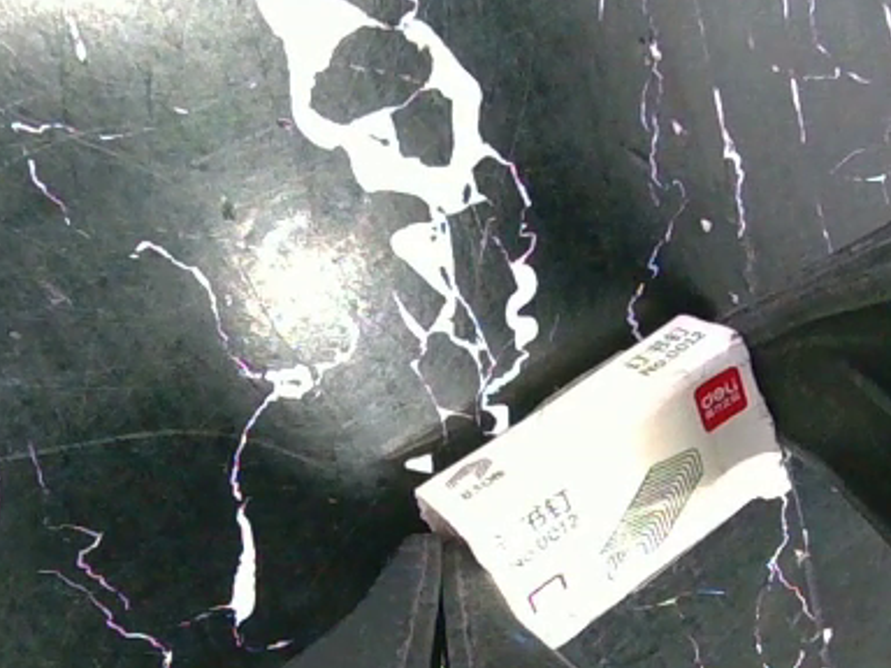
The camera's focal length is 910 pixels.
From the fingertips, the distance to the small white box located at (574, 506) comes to 2.7 cm.
